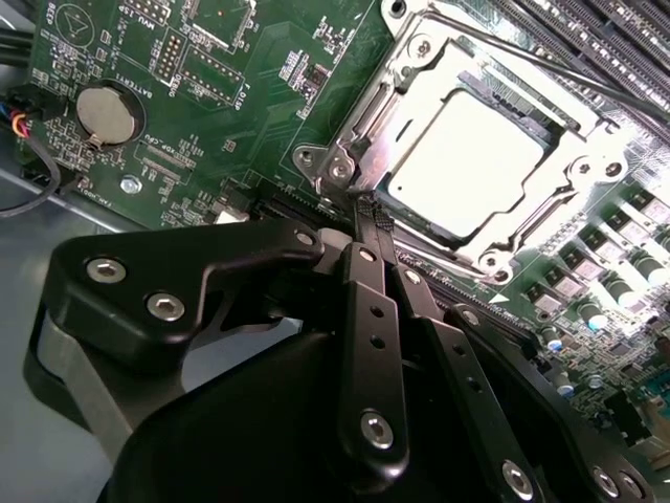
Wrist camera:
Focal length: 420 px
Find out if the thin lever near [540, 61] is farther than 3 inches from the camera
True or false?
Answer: true
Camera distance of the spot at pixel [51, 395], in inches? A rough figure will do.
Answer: The depth is 3 inches.
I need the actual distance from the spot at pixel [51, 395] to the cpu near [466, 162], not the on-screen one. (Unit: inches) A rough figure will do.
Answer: It comes to 5 inches.
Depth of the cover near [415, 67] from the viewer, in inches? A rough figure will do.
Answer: Around 5 inches.
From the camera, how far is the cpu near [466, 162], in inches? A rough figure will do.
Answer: Approximately 6 inches.
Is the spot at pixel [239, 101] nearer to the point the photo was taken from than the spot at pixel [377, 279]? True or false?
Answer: false
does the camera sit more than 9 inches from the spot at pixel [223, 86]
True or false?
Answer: false
